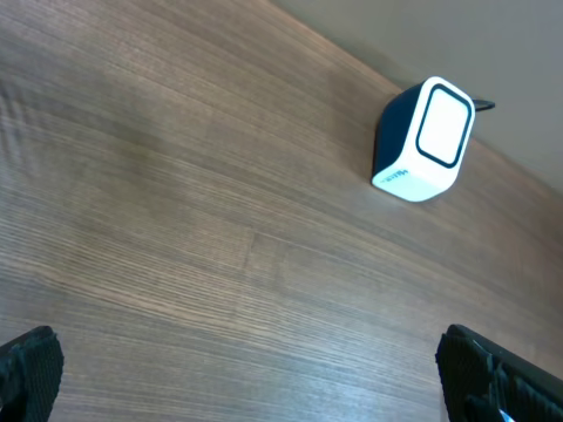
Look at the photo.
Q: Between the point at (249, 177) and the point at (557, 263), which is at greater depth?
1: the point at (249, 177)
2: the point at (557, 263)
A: 2
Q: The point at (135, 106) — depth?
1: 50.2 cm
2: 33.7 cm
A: 2
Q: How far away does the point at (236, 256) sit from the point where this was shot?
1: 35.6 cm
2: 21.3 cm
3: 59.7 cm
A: 1
